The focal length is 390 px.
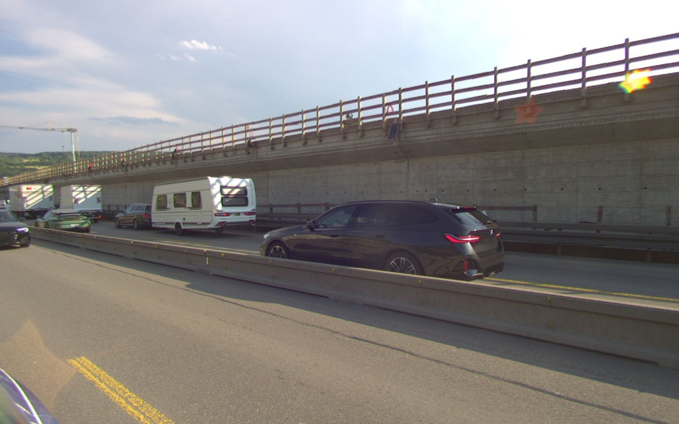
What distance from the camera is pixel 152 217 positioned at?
20095 mm

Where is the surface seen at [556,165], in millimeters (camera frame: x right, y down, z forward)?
(7708, -1602, 13945)

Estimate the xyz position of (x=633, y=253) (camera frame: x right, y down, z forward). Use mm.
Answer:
(7805, 1055, 10497)

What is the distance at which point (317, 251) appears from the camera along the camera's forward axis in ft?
25.3

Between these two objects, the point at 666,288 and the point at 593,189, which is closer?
the point at 666,288

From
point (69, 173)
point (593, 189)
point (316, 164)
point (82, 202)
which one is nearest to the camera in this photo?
point (593, 189)

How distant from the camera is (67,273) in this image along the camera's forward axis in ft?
29.0

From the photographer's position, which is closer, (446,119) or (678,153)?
(678,153)

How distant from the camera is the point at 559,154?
1386 centimetres

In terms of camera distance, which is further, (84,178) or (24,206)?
(84,178)

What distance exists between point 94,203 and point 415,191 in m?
25.6

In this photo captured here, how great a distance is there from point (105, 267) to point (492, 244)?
8926 mm

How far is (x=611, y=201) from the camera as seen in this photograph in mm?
12976

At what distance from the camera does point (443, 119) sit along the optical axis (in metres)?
15.5

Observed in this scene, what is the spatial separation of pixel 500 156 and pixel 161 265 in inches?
489

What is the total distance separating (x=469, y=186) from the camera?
52.6 ft

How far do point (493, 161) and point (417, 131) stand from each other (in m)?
3.22

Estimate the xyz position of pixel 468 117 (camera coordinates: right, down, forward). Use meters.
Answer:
(4.90, -3.49, 14.90)

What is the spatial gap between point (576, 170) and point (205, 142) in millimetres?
22296

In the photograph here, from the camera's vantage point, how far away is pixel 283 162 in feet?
73.1

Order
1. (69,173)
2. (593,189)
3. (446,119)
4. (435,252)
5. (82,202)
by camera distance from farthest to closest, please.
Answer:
1. (69,173)
2. (82,202)
3. (446,119)
4. (593,189)
5. (435,252)

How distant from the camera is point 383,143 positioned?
1746cm

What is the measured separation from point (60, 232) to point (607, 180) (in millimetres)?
20547
